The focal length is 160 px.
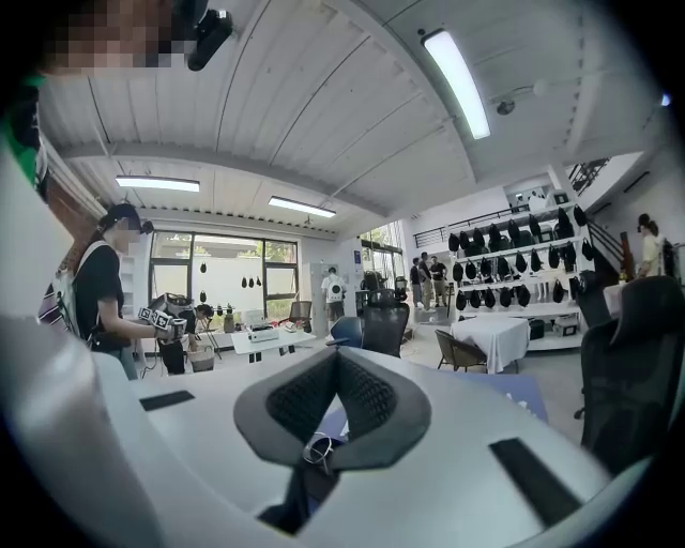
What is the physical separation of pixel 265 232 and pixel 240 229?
0.65 metres

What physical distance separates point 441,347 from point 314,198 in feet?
10.06

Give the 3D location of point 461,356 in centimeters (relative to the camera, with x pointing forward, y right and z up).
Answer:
(116.4, 110.4, -79.0)

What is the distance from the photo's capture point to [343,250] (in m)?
5.15

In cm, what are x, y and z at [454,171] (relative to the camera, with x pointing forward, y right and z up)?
(212.5, 190.3, 164.7)

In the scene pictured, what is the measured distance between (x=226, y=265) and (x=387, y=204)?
3.99 metres

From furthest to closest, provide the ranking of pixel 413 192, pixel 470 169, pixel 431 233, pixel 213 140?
pixel 431 233 > pixel 413 192 > pixel 470 169 > pixel 213 140

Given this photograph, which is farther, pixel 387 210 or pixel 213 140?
pixel 387 210

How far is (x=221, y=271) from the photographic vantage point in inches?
130.11

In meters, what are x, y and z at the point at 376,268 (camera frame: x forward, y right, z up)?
(5.624, 1.263, 0.075)

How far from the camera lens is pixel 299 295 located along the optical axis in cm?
444.3

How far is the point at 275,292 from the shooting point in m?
4.10

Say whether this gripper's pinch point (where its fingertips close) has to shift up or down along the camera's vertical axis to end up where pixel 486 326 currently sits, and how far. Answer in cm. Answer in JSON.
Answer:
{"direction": "down", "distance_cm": 53.1}

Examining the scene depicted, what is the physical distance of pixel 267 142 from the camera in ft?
5.03

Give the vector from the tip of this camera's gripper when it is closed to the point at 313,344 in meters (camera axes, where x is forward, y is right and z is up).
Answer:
(3.109, -0.571, -1.510)

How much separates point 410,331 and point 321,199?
321.9cm

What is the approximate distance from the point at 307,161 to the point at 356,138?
729mm

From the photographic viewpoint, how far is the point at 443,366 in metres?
1.70

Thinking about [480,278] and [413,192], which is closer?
[480,278]

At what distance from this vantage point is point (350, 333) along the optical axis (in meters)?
1.86

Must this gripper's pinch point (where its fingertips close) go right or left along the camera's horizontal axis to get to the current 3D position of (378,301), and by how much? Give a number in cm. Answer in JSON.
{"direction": "right", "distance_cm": 37.2}

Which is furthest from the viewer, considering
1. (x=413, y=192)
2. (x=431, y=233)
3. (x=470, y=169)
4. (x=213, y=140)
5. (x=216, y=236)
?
(x=431, y=233)

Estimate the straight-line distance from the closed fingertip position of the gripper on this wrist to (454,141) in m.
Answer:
2.48

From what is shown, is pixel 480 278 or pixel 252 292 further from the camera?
pixel 252 292

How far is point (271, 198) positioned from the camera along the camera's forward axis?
2162mm

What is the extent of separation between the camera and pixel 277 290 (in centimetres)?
413.8

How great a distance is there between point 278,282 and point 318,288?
1.17m
